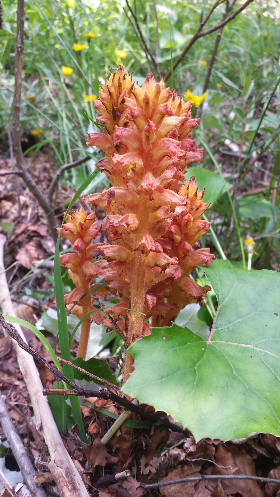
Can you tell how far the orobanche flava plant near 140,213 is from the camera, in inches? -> 13.7 in
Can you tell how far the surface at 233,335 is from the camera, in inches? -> 14.5 in
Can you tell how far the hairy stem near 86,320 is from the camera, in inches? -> 16.6 in
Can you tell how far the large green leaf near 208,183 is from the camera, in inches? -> 23.3 in
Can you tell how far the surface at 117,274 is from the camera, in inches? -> 14.4 in
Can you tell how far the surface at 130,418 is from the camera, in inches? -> 14.7 in
